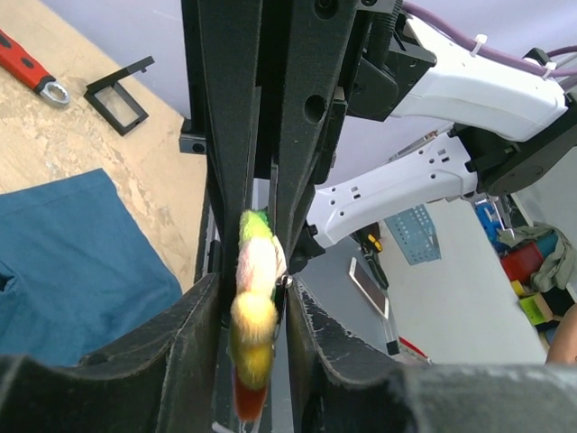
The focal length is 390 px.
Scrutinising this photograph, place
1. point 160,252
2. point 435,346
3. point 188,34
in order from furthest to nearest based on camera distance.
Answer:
point 435,346 > point 160,252 > point 188,34

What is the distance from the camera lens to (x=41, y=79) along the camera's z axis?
1.411 ft

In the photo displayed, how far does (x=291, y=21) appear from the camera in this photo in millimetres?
128

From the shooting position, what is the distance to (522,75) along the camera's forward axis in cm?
35.3

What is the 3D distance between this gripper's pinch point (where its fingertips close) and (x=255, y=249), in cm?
3.2

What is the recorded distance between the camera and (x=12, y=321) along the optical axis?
0.301 meters

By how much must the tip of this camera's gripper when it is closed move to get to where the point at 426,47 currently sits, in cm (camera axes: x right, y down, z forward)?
(11.5, -14.9, 14.1)

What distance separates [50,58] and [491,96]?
0.502 m

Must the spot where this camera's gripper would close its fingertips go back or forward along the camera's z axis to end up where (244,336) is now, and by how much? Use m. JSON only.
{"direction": "back", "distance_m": 0.037}

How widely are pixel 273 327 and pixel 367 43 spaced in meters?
0.201

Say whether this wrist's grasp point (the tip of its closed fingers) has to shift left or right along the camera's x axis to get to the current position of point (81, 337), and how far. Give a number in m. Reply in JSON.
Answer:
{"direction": "left", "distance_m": 0.175}

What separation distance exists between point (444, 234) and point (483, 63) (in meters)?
2.564

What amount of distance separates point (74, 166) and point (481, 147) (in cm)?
45.2

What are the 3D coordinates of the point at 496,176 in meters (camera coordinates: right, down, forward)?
(0.218, -0.042, 0.415)

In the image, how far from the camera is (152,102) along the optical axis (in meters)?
0.609

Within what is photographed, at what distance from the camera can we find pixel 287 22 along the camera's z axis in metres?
0.135

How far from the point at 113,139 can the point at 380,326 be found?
0.683 metres

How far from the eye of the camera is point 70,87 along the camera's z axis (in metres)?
0.481

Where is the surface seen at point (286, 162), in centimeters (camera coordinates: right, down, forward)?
(-0.1, -1.9, 14.1)

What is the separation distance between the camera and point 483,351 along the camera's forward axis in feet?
7.620

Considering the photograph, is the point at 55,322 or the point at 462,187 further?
the point at 462,187

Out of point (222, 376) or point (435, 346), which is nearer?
point (222, 376)

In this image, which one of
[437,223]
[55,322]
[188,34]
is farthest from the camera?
[437,223]

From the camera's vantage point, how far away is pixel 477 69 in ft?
1.029

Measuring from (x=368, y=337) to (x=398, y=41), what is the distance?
2.165ft

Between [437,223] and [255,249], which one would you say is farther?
[437,223]

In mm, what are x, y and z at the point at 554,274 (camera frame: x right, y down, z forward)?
(1580, 347, 2360)
